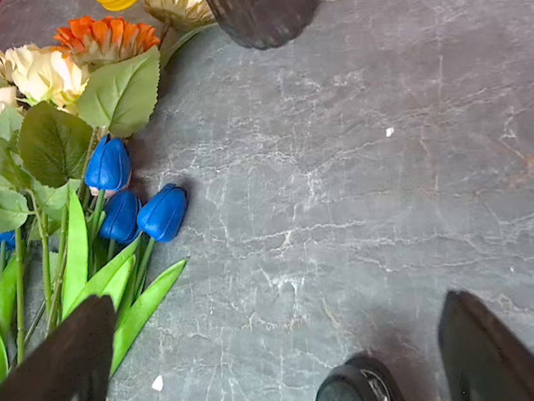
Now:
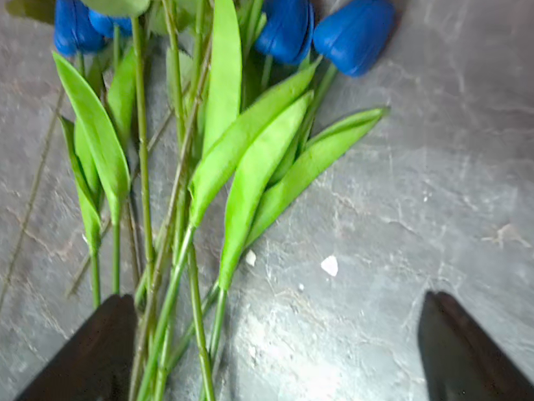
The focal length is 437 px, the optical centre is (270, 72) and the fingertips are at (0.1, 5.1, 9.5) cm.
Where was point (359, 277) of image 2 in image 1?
[176, 384]
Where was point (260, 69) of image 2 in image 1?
[105, 250]
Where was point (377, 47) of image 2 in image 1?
[177, 218]
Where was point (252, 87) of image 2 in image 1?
[98, 264]
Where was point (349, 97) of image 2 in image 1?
[166, 256]
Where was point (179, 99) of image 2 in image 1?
[50, 287]
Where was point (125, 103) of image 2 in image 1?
[7, 302]
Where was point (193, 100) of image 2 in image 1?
[58, 281]
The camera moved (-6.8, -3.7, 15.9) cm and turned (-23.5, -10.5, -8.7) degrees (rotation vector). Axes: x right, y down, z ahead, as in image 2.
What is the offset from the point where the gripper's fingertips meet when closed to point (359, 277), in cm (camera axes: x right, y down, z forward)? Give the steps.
Same point in image 1: (176, 384)
Lens distortion: small, but non-square pixels can throw off triangulation
Depth ~ 21.6 cm
Right of the camera ~ 4.4 cm
Down from the camera ~ 9.4 cm
Offset = (right, down, depth) - fingertips = (4.4, 9.4, 21.6) - (0.1, 5.1, 9.5) = (4.3, 4.3, 12.1) cm
Would closing now pinch that exact spot? no
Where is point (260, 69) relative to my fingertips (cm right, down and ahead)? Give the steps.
Same point in image 1: (105, 250)
Lens distortion: small
Corrected for the turn = (105, 250) rotated by (23.5, 10.5, 8.7) degrees = (190, 40)
Parallax in x = 190 - 260 = -70 px
Pixels from centre = 190 - 270 = -80 px
Depth = (focal length * move right - pixels from centre * move ahead) / parallax = (437 * (-6.8) - (-80) * 15.9) / (-70) = (-2971.6 - (-1272)) / (-70) = -1699.6 / (-70) = 24.3 cm
Right of the camera = (x - centre x) * depth / focal length = (260 - 270) * 24.3 / 437 = -0.6 cm
Down from the camera = (y - centre y) * depth / focal length = (69 - 72) * 24.3 / 437 = -0.2 cm
Offset = (right, down, depth) - fingertips = (-0.6, -0.2, 24.3) - (0.1, 5.1, 9.5) = (-0.7, -5.3, 14.8) cm
Would closing now pinch that exact spot? no
